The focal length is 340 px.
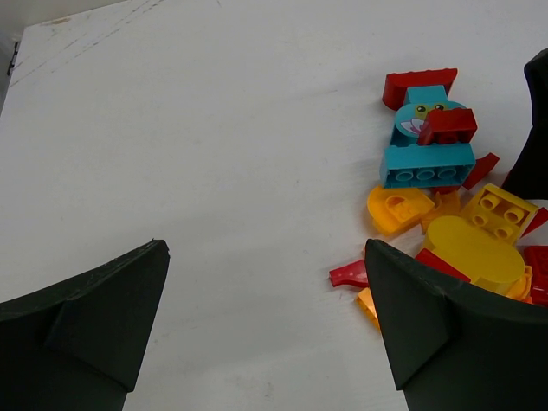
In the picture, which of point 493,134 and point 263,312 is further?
point 493,134

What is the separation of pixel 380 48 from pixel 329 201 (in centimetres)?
20.0

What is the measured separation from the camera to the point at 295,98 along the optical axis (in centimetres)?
36.0

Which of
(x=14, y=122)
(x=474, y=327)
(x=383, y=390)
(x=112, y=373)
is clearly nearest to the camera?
(x=474, y=327)

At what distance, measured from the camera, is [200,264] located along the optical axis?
0.948 feet

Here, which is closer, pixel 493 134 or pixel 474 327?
pixel 474 327

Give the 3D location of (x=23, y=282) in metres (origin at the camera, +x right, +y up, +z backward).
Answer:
(-0.228, -0.070, -0.307)

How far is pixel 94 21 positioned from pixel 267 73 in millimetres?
290

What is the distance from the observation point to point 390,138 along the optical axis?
32.0 centimetres

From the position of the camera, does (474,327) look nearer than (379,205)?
Yes

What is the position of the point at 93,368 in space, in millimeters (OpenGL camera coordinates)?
(-50, -45, -93)

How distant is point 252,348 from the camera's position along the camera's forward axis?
25.2 centimetres

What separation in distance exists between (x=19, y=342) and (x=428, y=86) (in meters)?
0.330

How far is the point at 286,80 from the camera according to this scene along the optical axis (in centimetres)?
37.5

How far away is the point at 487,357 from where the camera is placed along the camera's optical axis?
6.2 centimetres

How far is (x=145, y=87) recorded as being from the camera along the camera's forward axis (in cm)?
40.3

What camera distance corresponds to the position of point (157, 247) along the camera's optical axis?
141mm

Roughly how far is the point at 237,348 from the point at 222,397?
1.36 inches

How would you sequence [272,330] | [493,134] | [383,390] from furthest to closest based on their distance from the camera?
[493,134] > [272,330] > [383,390]

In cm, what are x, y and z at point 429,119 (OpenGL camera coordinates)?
(11.5, 6.3, -24.8)

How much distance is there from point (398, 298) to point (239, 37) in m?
0.401

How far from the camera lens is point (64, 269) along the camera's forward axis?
0.307 meters

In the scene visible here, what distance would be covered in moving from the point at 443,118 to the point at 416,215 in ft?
0.246
